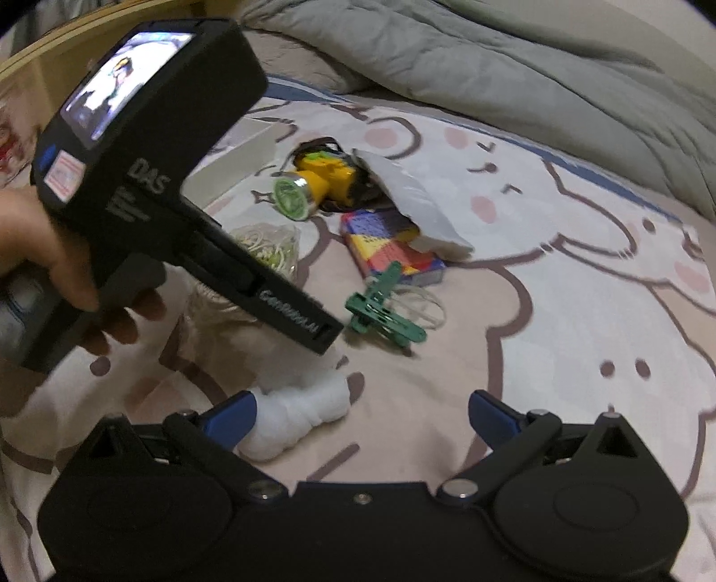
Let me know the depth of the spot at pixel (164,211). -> Looks like 9.8 cm.
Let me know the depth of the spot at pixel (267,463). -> Looks like 17.3 cm.
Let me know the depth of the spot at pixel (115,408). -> Looks like 17.9 cm.
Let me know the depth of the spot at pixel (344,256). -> Looks like 27.7 cm.
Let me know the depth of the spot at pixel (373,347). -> Looks like 22.0 cm.
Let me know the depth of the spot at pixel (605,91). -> Looks like 40.4 cm.
